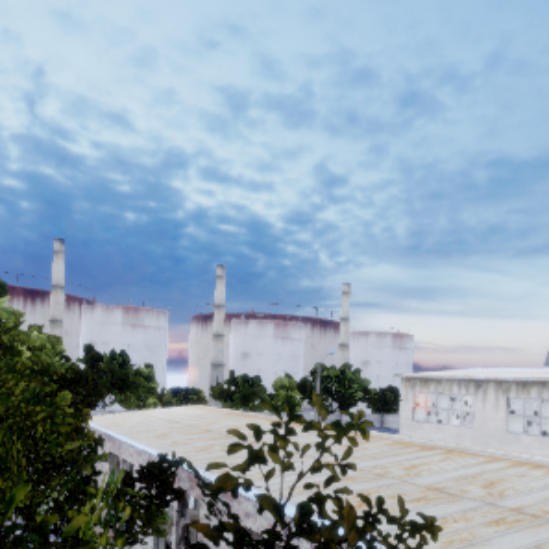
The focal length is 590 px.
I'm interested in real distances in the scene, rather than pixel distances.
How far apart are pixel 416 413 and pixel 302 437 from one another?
83.7ft

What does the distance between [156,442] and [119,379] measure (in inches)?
1565

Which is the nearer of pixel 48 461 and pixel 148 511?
pixel 48 461

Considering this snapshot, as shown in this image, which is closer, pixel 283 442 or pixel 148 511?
pixel 283 442

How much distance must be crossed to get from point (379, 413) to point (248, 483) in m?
71.4

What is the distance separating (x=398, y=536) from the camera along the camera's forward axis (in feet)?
15.8

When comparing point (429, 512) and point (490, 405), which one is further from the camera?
point (490, 405)

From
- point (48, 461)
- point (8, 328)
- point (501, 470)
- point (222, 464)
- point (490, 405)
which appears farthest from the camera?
point (490, 405)

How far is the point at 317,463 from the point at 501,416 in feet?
107

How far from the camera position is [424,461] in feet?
43.9

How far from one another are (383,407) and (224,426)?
2078 inches

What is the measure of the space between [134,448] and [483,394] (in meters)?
23.0

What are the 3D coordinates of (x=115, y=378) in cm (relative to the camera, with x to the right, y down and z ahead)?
(-1535, 1046, 5687)

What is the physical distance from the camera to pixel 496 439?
3307 centimetres

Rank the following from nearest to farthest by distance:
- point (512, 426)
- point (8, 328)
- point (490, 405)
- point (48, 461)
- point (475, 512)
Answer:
point (475, 512) < point (48, 461) < point (8, 328) < point (490, 405) < point (512, 426)

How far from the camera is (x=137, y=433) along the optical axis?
2153 cm

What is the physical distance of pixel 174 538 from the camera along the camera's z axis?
1517cm

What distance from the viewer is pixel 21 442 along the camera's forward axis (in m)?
8.81

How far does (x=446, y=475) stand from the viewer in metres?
11.8

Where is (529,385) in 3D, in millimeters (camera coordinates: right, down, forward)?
(14180, 6319, 31812)

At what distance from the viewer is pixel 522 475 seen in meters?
11.4

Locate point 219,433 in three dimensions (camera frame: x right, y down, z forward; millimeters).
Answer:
(-1937, 5709, 20195)

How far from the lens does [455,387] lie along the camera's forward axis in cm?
3661
